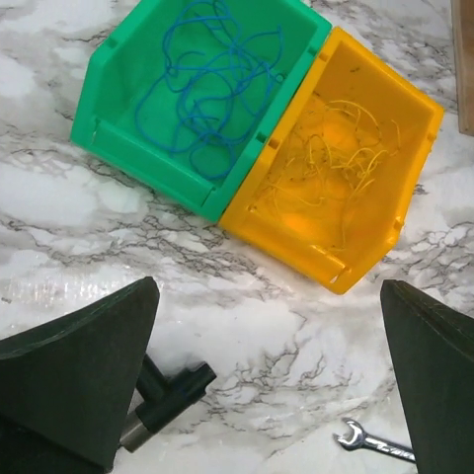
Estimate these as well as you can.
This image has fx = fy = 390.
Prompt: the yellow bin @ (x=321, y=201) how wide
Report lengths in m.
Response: 0.119 metres

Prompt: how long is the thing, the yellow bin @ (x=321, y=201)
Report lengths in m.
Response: 0.182 metres

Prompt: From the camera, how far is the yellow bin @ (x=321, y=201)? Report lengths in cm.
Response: 36.3 centimetres

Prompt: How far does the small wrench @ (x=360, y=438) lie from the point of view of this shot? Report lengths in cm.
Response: 33.4 centimetres

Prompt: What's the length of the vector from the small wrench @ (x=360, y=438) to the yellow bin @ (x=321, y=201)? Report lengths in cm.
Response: 21.3 centimetres

